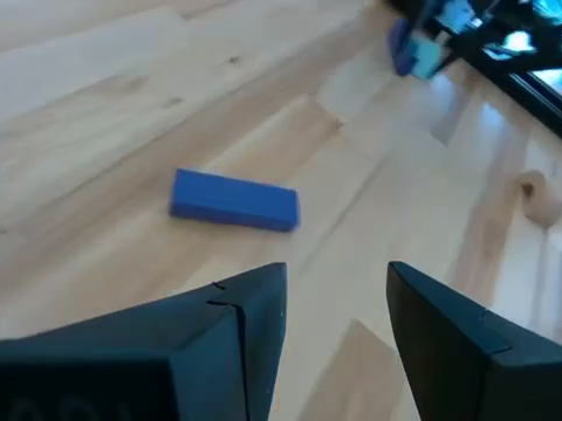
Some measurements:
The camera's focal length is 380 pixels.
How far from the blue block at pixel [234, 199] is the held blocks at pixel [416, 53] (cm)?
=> 28.9 cm
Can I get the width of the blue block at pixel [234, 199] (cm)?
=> 2.6 cm
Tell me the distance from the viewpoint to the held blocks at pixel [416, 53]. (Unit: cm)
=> 40.0 cm
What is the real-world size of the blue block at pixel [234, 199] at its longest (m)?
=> 0.074 m
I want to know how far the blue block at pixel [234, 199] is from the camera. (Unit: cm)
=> 22.1 cm
